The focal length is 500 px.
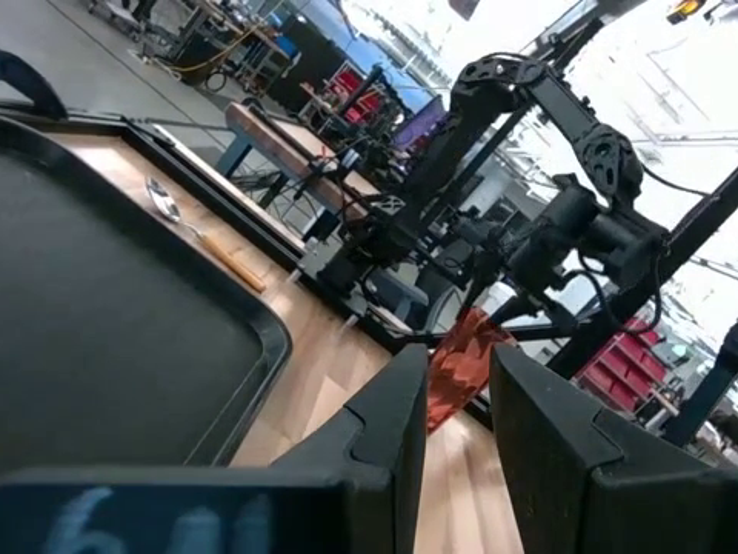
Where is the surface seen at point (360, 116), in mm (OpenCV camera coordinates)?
(-53, -1141, 3570)

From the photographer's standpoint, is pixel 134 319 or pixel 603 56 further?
pixel 603 56

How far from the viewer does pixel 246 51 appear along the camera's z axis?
4931 millimetres

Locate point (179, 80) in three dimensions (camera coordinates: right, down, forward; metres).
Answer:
(-1.829, -1.903, 5.032)

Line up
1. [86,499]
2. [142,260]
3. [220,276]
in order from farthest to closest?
[220,276] > [142,260] > [86,499]

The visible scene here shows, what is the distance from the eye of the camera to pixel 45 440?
0.28 meters

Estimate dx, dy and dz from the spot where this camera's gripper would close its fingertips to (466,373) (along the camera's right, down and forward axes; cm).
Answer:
(10.0, 9.9, 49.8)

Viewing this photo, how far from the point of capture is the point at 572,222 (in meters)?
0.54

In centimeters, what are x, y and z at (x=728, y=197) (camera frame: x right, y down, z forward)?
(52.3, -11.6, 67.5)

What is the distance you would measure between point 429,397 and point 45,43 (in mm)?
4065

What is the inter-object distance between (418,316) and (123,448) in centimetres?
186.5

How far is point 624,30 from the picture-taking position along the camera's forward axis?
13.568 feet

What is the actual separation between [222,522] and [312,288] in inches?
28.35

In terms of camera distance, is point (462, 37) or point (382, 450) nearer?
point (382, 450)

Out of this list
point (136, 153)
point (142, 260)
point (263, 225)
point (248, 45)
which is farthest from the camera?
point (248, 45)

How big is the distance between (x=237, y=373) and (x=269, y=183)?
217.9cm

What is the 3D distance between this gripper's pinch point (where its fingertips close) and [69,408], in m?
0.29

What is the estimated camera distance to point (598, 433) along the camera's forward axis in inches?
2.51

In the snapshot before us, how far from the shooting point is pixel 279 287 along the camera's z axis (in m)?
0.69

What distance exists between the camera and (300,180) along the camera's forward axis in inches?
70.39

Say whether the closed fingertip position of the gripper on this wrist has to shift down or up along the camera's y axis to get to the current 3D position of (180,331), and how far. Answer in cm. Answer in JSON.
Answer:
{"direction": "down", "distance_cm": 2.8}

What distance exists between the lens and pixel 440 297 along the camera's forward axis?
213.7 centimetres

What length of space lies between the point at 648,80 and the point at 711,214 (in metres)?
4.50

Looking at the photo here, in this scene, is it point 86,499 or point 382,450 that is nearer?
point 86,499

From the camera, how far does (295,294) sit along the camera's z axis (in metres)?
0.71

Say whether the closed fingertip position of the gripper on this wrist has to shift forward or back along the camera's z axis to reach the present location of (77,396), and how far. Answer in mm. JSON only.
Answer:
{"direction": "forward", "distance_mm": 217}

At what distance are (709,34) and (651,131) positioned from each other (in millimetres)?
1166
